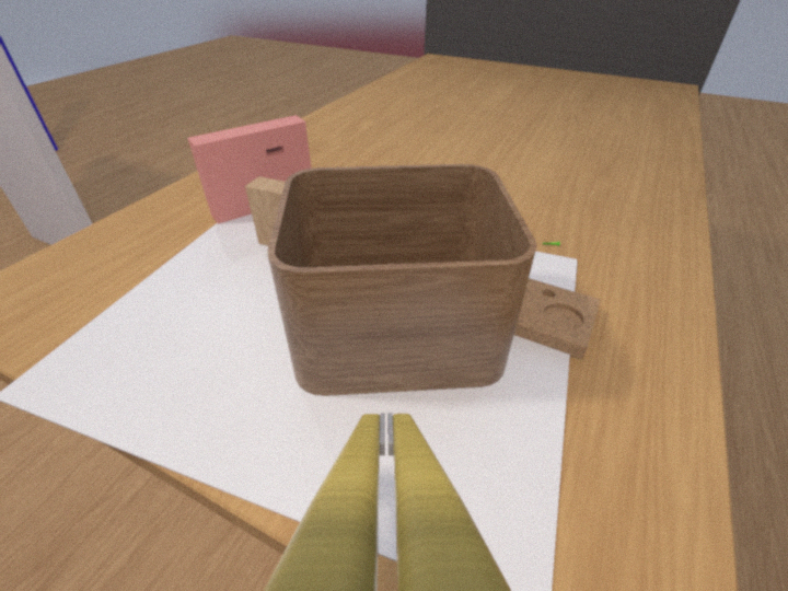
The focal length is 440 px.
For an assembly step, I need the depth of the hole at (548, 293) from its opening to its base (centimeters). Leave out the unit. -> 0.7
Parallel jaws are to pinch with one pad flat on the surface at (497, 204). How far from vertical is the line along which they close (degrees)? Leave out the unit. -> 90
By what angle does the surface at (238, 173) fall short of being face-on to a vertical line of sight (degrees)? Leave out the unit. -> 90
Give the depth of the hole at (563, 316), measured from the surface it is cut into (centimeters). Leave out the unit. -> 0.5
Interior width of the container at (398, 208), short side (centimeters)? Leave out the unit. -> 13.7
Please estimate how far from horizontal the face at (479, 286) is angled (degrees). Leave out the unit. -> 90
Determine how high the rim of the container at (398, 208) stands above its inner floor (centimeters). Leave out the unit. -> 11.6
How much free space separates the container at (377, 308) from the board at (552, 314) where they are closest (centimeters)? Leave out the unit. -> 0.5
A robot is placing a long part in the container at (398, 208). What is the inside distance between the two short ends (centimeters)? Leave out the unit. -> 16.5
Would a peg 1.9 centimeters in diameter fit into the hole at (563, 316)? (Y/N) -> Y
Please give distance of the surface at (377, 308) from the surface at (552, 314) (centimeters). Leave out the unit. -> 19.2
